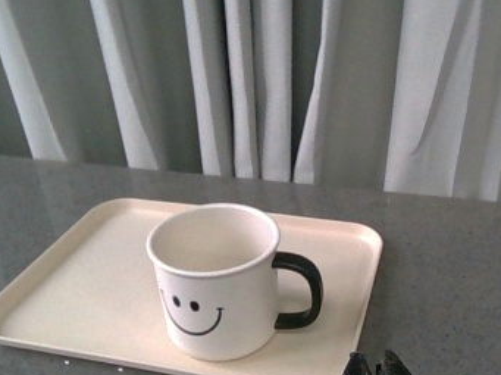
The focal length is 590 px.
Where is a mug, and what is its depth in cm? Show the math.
Pixel: (216, 280)
Edges: (160, 297), (307, 259)
Apparent size = sqrt((307 - 160)^2 + (297 - 259)^2) = 152 px
Physical size: about 10.5 cm
Distance from the camera = focal length * physical size / apparent size = 590 * 10.5 / 152 = 40.8 cm
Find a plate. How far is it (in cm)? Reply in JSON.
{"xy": [78, 291], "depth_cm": 50.8}
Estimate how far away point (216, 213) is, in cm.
44.9
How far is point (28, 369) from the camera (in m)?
0.430
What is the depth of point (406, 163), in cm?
63.2
